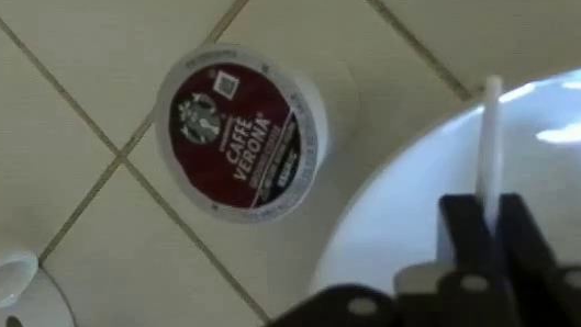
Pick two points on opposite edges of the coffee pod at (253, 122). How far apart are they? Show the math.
Real span ≈ 4.8 cm
Opposite edges: (241, 222), (262, 55)
Apparent span = √((262 - 241)² + (222 - 55)²) = 168 px
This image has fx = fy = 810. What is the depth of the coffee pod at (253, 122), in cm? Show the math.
Depth = focal length × real span / apparent span = 810 × 4.8 / 168 = 23.1 cm
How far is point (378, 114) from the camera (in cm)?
25.1
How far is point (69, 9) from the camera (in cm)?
28.9
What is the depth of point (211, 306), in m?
0.300
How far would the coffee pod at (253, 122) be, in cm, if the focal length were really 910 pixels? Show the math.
Depth = focal length × real span / apparent span = 910 × 4.8 / 168 = 26.0 cm
